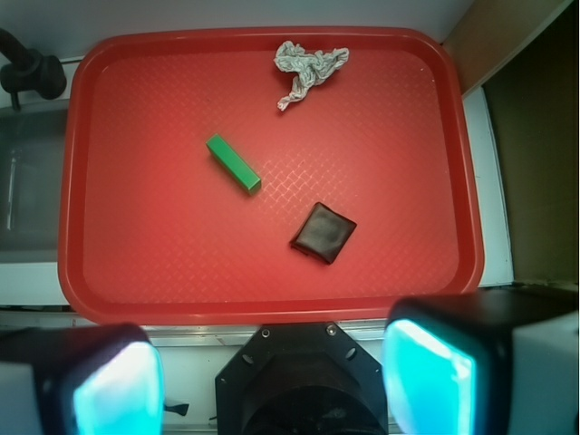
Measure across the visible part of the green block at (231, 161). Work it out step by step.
True size ≈ 6.6 cm
Edge pixels: (209, 138), (256, 188)
Apparent size = √((256 - 209)² + (188 - 138)²) = 69 px
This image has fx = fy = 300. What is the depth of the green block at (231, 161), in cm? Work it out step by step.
Distance = focal length · true size / apparent size = 300 · 6.6 / 69 = 28.7 cm
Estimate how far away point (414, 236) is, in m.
0.30
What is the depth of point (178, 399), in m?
0.28
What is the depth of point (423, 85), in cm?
32.2
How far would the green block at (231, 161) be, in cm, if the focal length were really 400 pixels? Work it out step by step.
Distance = focal length · true size / apparent size = 400 · 6.6 / 69 = 38.3 cm
